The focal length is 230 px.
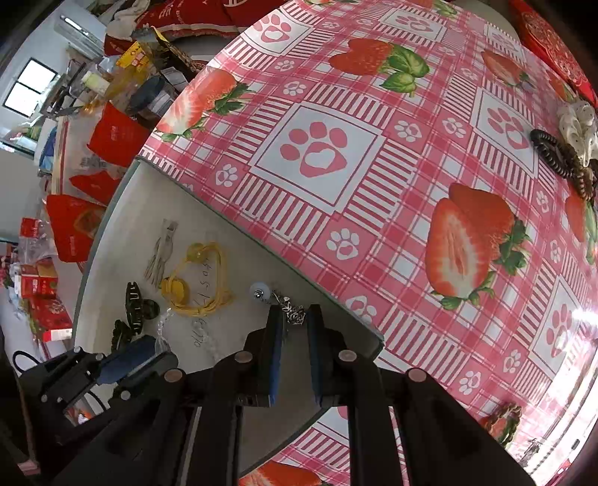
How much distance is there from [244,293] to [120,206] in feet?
0.427

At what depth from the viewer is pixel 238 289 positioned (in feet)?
0.447

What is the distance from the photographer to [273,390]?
66 mm

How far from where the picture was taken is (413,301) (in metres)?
0.117

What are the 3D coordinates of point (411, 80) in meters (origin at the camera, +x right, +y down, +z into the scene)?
(0.097, -0.142, 0.128)

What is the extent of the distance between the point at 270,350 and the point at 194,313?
76 mm

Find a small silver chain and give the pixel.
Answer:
[295, 314]

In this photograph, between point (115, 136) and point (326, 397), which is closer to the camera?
point (326, 397)

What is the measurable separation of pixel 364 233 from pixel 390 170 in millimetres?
44

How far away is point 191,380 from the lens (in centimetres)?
6.6

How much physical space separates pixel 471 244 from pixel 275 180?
134mm

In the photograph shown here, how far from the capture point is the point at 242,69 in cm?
16.2

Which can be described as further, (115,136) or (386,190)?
(115,136)

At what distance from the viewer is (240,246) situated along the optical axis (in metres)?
0.137

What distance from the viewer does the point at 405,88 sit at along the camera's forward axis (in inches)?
5.07

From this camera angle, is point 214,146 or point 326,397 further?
point 214,146

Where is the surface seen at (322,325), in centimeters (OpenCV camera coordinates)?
(1.3, 3.2, 10.0)

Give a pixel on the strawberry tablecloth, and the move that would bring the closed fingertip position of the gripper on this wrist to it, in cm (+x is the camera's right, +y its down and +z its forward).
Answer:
(374,187), offset (4.8, -7.7, 0.0)

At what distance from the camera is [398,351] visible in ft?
0.380

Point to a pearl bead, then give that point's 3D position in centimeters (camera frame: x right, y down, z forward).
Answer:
(260, 291), at (-1.9, 2.1, 13.3)
